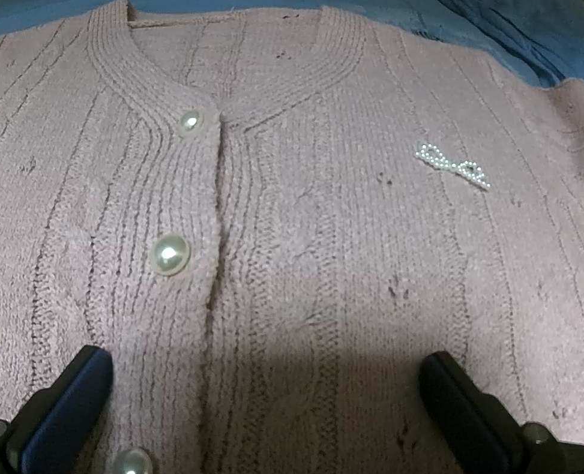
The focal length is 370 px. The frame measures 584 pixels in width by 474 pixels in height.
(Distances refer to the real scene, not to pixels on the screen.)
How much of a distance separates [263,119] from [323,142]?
0.030 metres

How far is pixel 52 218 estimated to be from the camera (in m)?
0.115

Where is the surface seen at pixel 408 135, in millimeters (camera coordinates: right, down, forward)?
(58, -50, 172)

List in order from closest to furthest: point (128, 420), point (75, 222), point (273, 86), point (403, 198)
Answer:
point (128, 420) < point (75, 222) < point (403, 198) < point (273, 86)

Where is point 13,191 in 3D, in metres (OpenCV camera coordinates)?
(-0.113, -0.019, 0.118)

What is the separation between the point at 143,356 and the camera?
3.71 inches

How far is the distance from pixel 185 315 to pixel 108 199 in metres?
0.057

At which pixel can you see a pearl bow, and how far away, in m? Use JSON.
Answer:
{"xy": [443, 164], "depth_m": 0.163}

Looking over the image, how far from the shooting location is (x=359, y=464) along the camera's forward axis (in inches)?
3.40

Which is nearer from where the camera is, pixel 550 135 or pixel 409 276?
pixel 409 276

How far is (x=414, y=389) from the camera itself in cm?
10.1

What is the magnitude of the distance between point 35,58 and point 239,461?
25.7 centimetres

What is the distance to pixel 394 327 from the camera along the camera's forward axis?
0.112 metres

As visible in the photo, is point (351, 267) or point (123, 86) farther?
point (123, 86)

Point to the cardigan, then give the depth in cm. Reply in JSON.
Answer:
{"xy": [281, 257], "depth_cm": 12.1}

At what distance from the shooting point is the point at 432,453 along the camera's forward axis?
0.090 meters

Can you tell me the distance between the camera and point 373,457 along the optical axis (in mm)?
88

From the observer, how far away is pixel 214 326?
0.104m

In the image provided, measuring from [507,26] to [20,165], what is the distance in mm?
477
